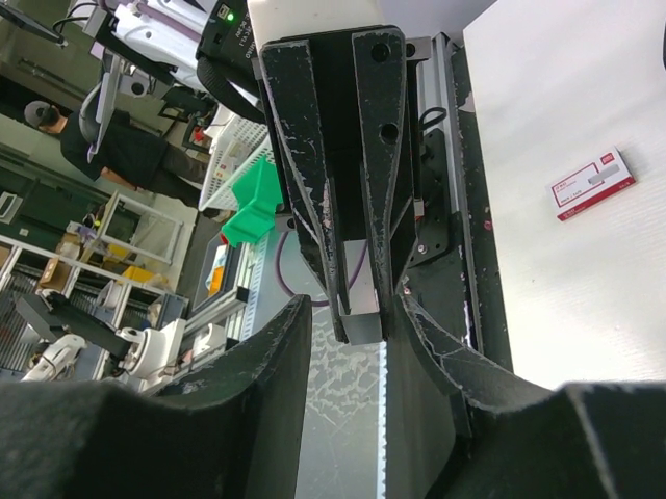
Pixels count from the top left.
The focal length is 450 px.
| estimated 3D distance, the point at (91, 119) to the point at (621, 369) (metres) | 0.79 |
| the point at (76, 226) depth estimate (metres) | 4.30 |
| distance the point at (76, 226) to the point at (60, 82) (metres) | 1.52 |
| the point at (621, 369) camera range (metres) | 0.32 |
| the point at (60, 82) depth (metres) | 4.62 |
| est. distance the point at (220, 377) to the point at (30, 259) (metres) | 3.91 |
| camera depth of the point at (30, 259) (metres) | 3.34 |
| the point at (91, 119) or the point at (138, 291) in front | point at (91, 119) |
